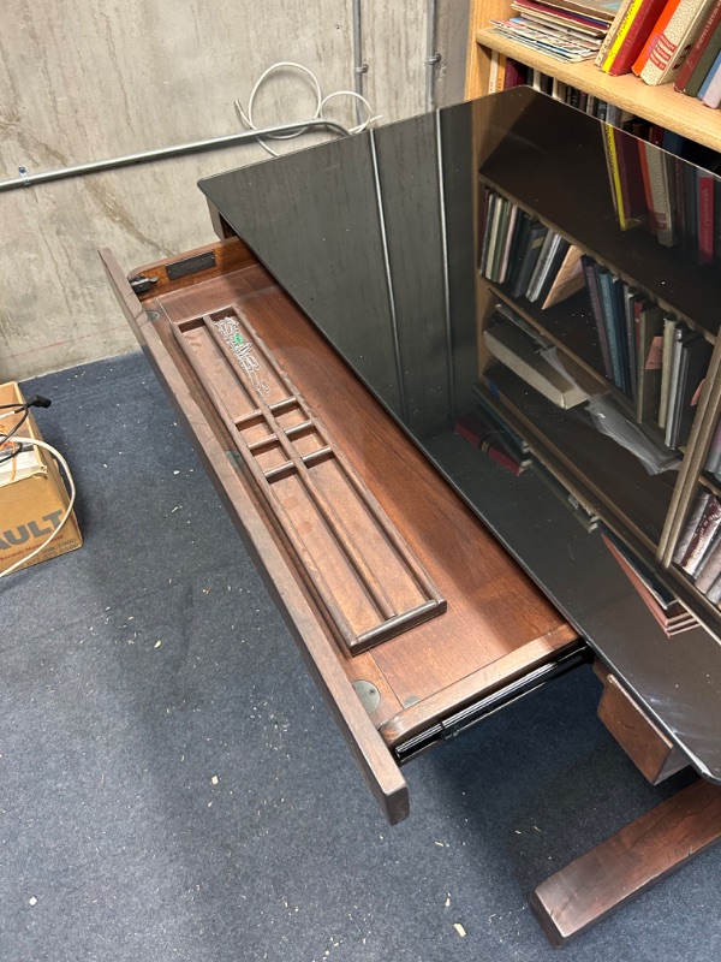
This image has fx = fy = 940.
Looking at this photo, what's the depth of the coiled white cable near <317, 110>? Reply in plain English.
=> It's 2.16 metres away.
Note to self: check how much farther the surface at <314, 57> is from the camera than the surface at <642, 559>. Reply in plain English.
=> 0.97 metres behind.
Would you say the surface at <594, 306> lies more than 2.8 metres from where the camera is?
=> no
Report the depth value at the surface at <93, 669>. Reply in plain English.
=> Depth: 1.69 metres.
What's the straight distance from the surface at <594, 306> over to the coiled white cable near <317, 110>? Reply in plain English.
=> Approximately 1.07 metres.
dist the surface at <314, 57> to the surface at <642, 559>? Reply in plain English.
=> I get 1.47 metres.
